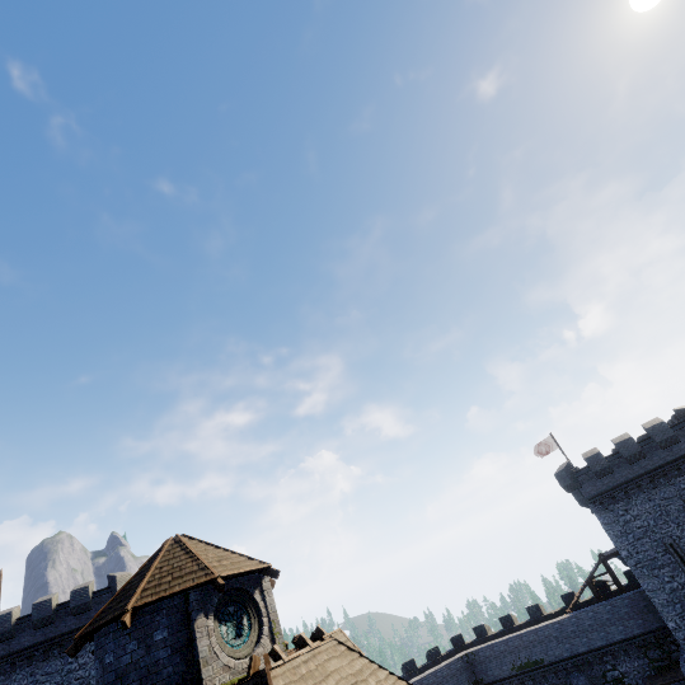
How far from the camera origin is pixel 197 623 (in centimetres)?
1144

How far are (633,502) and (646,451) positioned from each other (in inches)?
161

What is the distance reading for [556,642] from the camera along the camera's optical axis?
107ft

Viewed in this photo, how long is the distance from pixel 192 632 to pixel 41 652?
2975 cm

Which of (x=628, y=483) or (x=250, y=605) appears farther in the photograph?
(x=628, y=483)

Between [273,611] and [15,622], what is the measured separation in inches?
1182

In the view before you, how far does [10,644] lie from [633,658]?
4742 cm

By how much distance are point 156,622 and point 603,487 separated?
109ft

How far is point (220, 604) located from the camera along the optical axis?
12.5 meters

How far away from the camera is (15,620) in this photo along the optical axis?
30136 millimetres

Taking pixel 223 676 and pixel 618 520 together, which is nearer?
pixel 223 676

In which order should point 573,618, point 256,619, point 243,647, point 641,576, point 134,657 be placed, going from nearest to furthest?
point 134,657
point 243,647
point 256,619
point 641,576
point 573,618

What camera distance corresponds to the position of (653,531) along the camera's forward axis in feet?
96.2

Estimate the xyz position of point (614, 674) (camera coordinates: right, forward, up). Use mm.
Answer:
(21743, 30419, -26658)

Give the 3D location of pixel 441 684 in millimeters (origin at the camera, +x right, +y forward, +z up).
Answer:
(8850, 34206, -30599)

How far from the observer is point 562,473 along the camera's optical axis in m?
33.0

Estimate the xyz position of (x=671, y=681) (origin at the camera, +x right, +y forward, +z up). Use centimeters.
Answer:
(2356, 2711, -2442)

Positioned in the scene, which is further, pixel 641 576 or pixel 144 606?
pixel 641 576

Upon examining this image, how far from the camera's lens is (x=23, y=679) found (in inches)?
1122

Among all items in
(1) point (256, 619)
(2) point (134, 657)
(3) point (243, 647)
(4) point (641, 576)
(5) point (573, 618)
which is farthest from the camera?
(5) point (573, 618)

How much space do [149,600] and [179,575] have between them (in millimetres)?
1146

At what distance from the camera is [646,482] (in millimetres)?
30518

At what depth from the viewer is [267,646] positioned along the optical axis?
42.1ft
